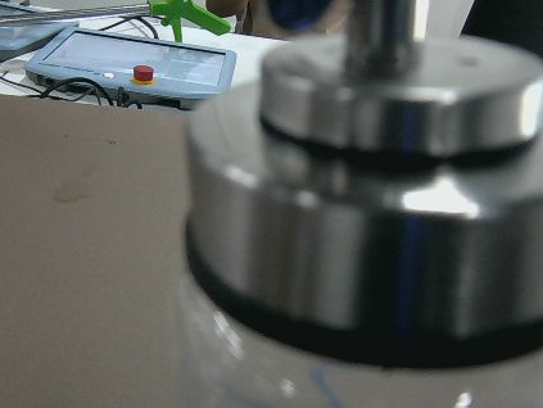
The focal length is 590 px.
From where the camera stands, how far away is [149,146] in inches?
22.04

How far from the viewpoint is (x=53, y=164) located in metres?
0.506

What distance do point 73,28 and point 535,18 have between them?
742 mm

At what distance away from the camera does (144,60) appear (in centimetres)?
96.7

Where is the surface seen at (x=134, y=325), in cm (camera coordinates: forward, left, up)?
(36.2, 8.3, -7.3)

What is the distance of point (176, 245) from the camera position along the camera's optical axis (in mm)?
437

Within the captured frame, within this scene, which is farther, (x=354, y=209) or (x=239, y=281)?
(x=239, y=281)

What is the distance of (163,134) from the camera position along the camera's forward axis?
1.918 ft

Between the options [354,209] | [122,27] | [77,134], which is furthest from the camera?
[122,27]

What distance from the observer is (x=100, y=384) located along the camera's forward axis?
12.68 inches

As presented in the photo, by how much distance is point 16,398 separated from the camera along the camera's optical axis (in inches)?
12.08

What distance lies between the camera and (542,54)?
2.487 ft

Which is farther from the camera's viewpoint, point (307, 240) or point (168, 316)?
point (168, 316)

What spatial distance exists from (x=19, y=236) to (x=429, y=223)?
0.931ft

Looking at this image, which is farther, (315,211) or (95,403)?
(95,403)

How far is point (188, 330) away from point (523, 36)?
601 millimetres

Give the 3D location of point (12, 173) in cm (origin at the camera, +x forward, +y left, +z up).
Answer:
(48.4, 20.7, 2.4)

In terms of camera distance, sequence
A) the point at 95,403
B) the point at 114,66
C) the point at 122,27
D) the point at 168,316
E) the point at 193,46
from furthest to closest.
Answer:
the point at 122,27 → the point at 193,46 → the point at 114,66 → the point at 168,316 → the point at 95,403

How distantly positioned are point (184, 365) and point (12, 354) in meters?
0.093

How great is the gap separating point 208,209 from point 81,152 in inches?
9.43

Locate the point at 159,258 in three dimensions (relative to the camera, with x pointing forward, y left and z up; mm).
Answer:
(421, 78, -38)

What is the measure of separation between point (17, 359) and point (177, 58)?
0.751 m

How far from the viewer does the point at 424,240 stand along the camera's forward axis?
0.942ft
